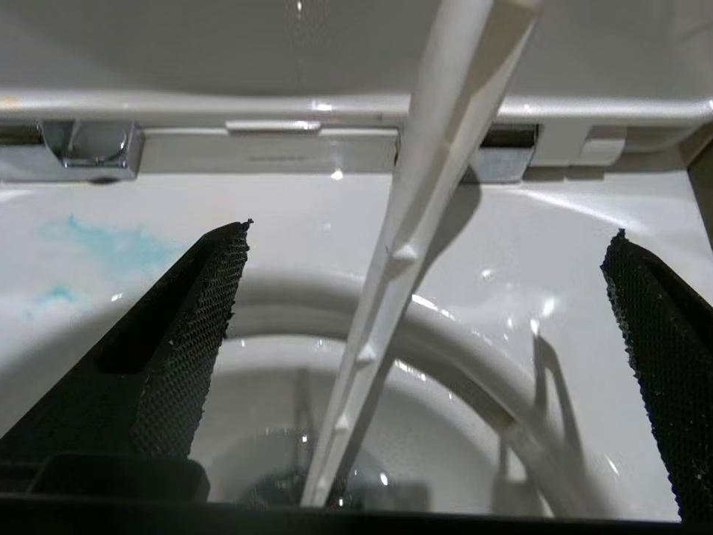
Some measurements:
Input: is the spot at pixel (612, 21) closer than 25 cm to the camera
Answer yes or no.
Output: Yes.
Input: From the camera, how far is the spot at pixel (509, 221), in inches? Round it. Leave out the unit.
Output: 8
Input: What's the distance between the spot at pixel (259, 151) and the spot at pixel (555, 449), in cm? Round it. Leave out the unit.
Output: 18
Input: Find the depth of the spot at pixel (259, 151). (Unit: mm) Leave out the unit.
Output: 205
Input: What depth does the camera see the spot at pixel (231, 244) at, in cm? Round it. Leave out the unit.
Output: 11
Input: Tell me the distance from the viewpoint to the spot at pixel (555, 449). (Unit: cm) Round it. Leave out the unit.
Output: 19
